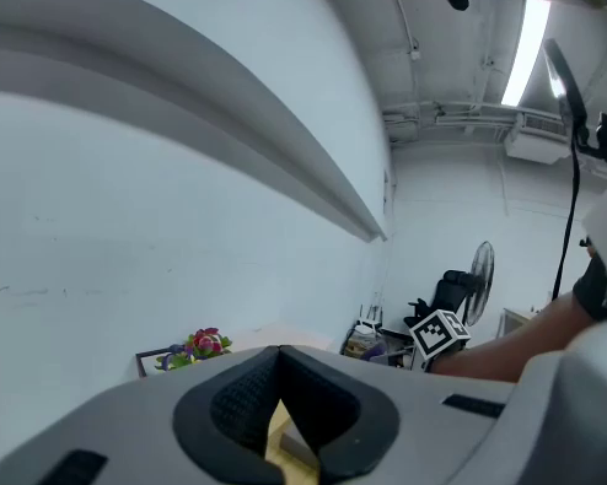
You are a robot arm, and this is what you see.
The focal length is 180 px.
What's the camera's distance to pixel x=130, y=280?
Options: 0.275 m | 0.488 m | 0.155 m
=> 0.275 m
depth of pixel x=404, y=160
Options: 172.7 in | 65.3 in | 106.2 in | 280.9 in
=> 106.2 in
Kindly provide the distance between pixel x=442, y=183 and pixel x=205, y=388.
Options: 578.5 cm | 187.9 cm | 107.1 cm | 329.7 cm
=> 329.7 cm
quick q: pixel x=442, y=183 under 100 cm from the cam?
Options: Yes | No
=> No
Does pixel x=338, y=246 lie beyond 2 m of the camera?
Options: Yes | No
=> No
